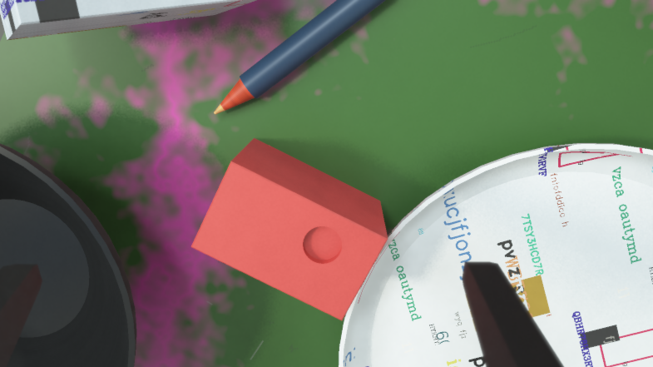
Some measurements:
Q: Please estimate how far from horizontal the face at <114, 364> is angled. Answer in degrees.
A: 58 deg
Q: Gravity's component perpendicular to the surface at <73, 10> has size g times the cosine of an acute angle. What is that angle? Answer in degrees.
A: 34 deg
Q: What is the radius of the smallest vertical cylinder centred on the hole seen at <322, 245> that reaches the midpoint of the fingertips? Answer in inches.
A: 1.0 inches
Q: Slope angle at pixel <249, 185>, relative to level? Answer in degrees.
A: 0 deg
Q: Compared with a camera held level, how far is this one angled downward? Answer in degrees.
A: 77 deg
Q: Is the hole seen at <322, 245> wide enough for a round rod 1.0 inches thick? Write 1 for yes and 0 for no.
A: 0
